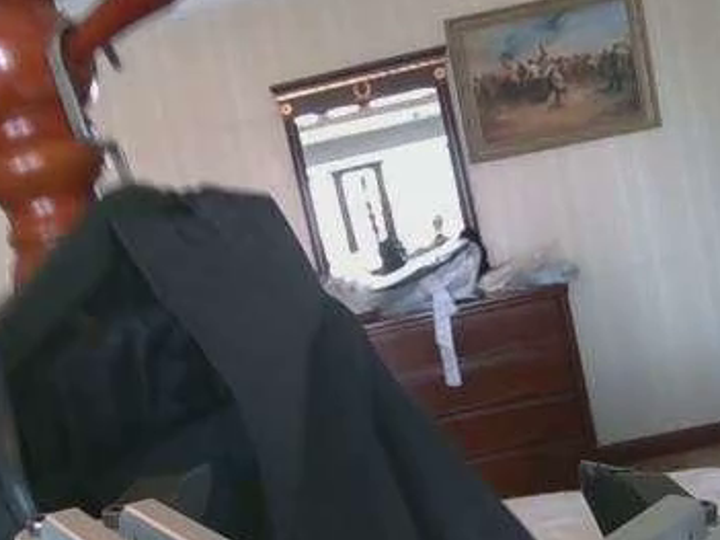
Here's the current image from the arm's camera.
> What distance is pixel (409, 311) from the camera at (feet)? Tell me briefly.
The camera sees pixel (409, 311) at a depth of 10.0 feet.
> How far into the scene is pixel (146, 101), counting from the camera (feet)? Tell me briefly.
The distance between the lens and pixel (146, 101) is 11.5 feet.
> So how far away from us is pixel (610, 214) in this picture (feet)? Use a full sentence.
Seen from the camera, pixel (610, 214) lies at a depth of 11.3 feet.
> Work out how far pixel (282, 155) is from the camera's viewpoint. Measure in feet. Tell me briefly.
The picture puts pixel (282, 155) at a depth of 11.4 feet.
> Depth reading at pixel (538, 29) (feet)? Tell me briefly.
The picture puts pixel (538, 29) at a depth of 11.2 feet.
